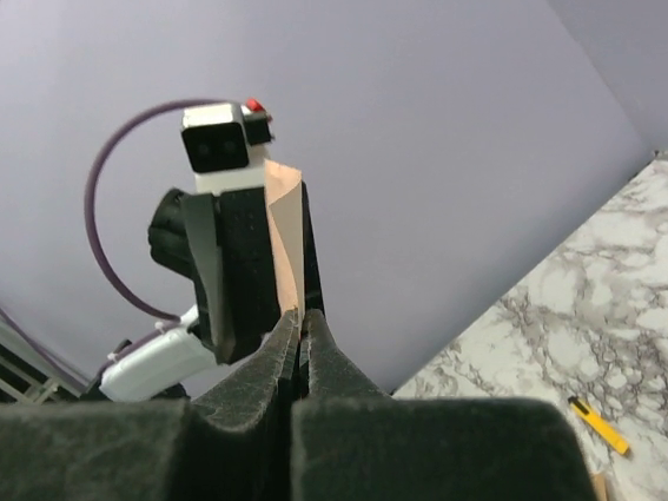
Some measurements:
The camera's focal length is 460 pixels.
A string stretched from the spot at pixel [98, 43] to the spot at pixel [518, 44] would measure 68.2 centimeters.
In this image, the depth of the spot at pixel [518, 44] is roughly 78.6 centimeters.
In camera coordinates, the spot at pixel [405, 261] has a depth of 86.9 centimeters.
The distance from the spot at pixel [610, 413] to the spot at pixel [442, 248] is 39.7 centimeters.
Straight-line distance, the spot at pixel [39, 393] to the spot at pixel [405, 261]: 229.8 centimeters.
